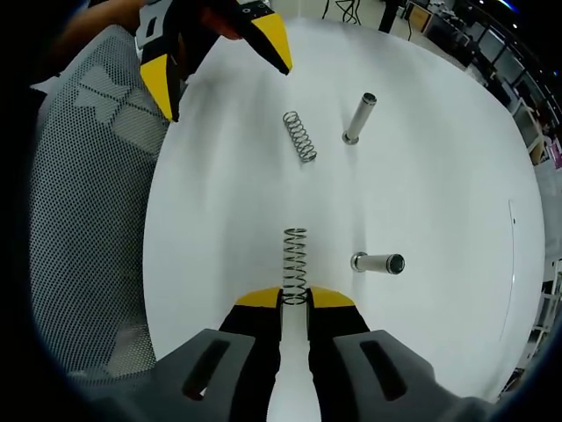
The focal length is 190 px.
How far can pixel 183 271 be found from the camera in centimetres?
13.8

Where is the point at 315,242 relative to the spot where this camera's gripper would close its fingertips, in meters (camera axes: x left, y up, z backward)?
(-0.018, 0.036, -0.020)

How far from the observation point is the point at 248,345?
0.054 m

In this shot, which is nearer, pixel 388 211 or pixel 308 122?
pixel 388 211

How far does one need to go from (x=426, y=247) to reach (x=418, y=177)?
0.074 meters

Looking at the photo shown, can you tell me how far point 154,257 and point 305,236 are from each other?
14.4 cm

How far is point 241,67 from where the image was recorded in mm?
202

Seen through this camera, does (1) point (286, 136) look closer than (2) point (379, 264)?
No

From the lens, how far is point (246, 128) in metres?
0.172

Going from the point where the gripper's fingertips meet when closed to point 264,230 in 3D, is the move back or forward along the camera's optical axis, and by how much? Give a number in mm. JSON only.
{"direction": "forward", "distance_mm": 22}

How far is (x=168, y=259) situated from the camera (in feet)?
0.461

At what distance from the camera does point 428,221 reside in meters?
0.149

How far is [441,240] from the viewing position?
5.68 inches

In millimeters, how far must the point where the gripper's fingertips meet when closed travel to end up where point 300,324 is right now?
31

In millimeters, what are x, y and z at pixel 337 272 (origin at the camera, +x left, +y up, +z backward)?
(-40, -50, -139)

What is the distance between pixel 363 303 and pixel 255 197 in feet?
0.423

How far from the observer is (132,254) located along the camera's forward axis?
0.512 feet

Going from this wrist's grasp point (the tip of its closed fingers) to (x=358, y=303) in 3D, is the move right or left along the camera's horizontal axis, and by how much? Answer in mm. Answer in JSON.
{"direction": "right", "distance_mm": 55}

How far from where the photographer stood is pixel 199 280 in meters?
0.137

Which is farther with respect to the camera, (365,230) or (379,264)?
(365,230)

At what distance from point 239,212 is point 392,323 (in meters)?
0.171

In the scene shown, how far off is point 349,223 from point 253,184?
8.8 cm

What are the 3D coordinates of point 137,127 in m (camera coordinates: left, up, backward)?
(0.194, 0.105, -0.164)

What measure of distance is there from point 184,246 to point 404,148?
0.796 ft

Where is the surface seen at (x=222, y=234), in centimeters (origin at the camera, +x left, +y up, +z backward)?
(5.4, -2.0, -14.7)
